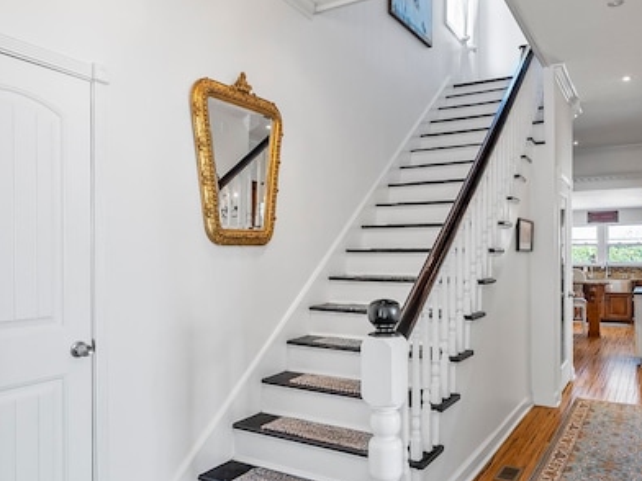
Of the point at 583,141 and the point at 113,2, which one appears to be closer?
the point at 113,2

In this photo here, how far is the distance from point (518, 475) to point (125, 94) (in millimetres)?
2941

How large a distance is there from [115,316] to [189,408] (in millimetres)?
637

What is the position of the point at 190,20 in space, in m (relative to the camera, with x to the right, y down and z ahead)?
(-0.65, -1.11, 2.80)

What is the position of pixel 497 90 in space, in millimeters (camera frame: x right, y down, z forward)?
(1837, -1550, 5421)

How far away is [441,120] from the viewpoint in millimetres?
5360

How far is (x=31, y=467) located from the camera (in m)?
2.10

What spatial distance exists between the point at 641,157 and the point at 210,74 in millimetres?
7311

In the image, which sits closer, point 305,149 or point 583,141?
point 305,149

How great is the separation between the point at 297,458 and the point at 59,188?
166 cm

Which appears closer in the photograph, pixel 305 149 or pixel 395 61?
pixel 305 149

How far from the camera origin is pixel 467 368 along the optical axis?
2.95m

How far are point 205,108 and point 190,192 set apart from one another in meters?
0.43

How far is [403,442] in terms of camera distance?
7.42ft

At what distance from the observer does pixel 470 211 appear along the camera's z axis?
3055mm

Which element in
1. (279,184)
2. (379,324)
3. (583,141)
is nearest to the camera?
(379,324)

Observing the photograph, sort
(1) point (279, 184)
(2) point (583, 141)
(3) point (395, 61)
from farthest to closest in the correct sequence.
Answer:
(2) point (583, 141) > (3) point (395, 61) > (1) point (279, 184)

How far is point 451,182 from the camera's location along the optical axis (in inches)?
169

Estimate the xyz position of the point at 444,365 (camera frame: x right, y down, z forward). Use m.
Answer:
(0.65, 0.66, 2.69)

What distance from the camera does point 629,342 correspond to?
25.3 feet

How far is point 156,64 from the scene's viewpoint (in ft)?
8.59

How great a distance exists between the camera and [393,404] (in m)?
2.05

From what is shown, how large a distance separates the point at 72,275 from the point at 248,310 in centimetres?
107
